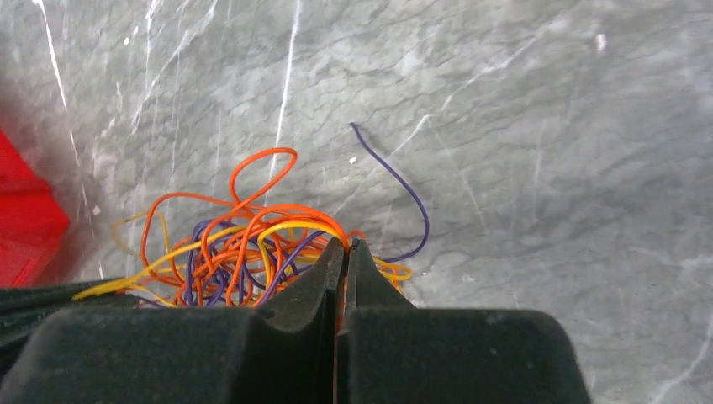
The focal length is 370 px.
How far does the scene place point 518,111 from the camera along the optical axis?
0.578 feet

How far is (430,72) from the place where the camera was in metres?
0.187

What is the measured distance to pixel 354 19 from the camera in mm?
196

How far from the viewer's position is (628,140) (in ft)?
0.538

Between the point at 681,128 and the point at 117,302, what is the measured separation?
28.5 cm

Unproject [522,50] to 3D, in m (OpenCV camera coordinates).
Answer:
(0.076, -0.072, 0.173)

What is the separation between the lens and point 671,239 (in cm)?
16.3

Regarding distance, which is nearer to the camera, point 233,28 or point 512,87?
point 512,87

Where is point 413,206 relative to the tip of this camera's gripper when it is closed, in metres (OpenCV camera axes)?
(0.033, -0.015, 0.047)

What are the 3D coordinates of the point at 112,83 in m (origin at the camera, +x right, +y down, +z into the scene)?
(-0.174, -0.081, 0.250)

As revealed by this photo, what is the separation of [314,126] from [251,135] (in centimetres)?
4.2

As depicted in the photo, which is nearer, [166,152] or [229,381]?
[229,381]

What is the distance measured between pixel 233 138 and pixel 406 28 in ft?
0.395

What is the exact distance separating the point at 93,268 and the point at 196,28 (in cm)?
19.2

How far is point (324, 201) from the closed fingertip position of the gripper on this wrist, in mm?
66

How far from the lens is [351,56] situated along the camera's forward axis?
19.8 cm

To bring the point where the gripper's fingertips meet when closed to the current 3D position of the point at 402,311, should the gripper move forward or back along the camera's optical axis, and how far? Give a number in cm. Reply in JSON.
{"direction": "back", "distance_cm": 11.6}

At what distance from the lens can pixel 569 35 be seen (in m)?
0.167

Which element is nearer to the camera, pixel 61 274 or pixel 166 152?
pixel 166 152

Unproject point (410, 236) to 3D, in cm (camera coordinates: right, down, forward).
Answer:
(2.6, 1.9, 19.8)

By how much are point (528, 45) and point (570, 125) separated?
4.3 centimetres

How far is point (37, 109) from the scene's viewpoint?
0.274 m

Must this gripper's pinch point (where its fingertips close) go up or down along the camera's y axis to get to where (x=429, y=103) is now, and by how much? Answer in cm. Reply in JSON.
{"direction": "up", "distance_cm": 6.8}

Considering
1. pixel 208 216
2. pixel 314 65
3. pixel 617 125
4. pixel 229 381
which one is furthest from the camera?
pixel 208 216

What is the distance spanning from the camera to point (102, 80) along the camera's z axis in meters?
0.252

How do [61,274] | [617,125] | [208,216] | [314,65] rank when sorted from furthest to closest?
[61,274] → [208,216] → [314,65] → [617,125]

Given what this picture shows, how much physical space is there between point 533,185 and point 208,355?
0.580 ft
